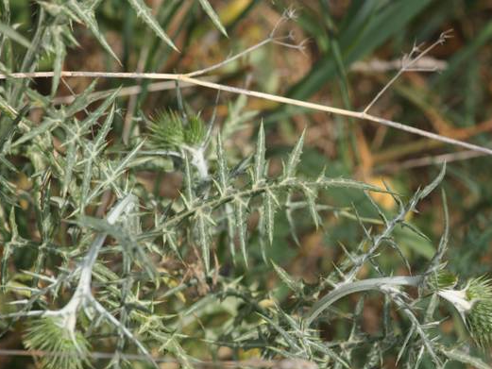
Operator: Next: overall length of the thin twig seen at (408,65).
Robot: Probably 5.5 cm.
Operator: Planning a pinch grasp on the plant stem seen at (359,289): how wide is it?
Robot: Around 0.4 cm, I'd say.
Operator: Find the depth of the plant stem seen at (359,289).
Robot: Depth: 40.3 cm.
